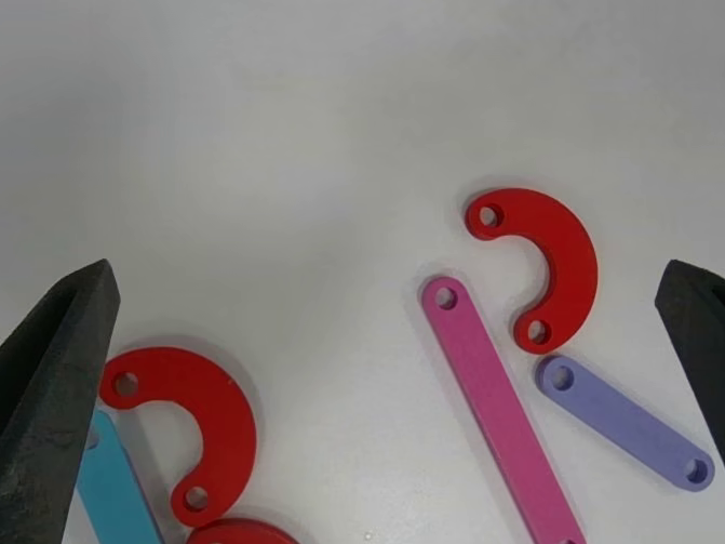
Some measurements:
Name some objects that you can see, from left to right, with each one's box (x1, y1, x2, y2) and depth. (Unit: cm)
red curved plastic piece: [99, 347, 257, 528], 26.4 cm
red curved plastic piece: [465, 188, 598, 355], 28.3 cm
purple plastic strip: [536, 355, 715, 491], 28.3 cm

